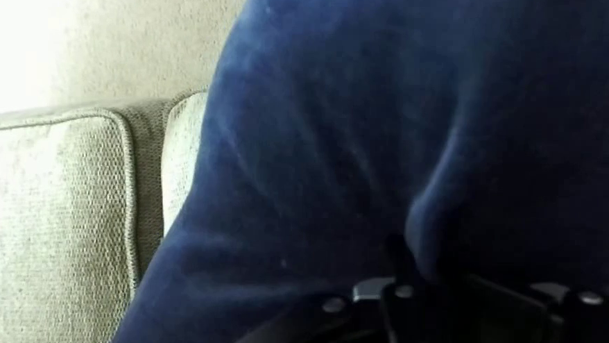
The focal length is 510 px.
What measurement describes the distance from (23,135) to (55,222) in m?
0.096

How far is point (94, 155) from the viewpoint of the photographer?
412 mm

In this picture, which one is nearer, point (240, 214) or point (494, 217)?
point (494, 217)

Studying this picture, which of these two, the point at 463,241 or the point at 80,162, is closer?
the point at 463,241

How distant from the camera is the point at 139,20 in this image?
1.092m

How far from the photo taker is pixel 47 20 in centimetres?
124.7

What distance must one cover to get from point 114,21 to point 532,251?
3.793ft

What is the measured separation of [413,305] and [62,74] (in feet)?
4.142

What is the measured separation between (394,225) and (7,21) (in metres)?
1.455

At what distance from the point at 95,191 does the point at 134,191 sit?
0.032 meters

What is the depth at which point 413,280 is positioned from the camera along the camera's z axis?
131 millimetres

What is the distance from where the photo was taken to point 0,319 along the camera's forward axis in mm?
446

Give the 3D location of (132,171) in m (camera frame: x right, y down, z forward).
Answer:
(-0.134, 0.001, 0.404)

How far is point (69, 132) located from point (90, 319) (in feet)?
0.502

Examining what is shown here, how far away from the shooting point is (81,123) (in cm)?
43.0

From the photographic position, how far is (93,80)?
3.782ft

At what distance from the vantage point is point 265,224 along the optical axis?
0.161 m

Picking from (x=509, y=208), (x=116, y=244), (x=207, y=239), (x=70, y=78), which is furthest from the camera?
(x=70, y=78)

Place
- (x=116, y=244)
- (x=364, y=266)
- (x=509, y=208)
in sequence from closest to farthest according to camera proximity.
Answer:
(x=509, y=208) → (x=364, y=266) → (x=116, y=244)

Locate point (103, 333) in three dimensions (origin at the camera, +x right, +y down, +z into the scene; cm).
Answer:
(-15.9, 12.9, 40.4)

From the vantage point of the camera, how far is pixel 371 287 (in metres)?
0.133

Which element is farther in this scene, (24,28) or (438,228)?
(24,28)

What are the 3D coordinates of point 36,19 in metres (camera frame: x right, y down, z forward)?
(-0.635, -0.359, 1.268)
